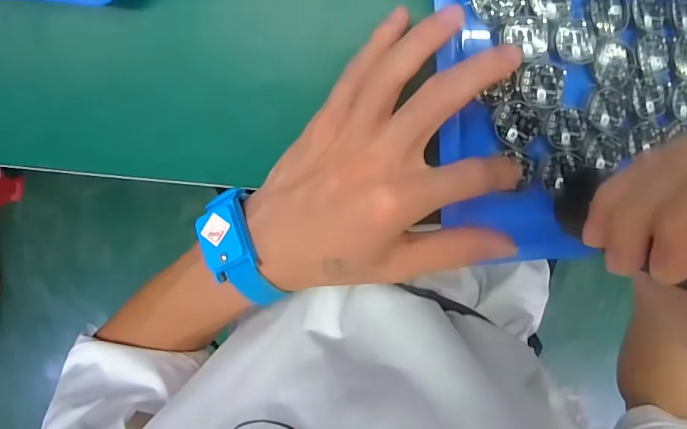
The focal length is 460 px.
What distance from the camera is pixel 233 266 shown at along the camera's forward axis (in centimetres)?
23.0

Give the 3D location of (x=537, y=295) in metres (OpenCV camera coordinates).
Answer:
(0.211, 0.093, 0.467)

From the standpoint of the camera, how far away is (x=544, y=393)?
276 mm

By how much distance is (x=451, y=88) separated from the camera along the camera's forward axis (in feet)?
0.615

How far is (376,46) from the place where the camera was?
0.683 ft

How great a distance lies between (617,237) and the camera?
0.425 ft

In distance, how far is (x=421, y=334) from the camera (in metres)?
0.298

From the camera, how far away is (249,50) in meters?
0.239

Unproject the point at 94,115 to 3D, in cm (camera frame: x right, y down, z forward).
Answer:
(-15.8, -5.8, 25.0)

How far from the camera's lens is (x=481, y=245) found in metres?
0.219

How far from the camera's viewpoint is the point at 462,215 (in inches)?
9.60

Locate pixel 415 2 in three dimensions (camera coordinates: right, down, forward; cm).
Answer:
(3.6, -11.5, 22.6)
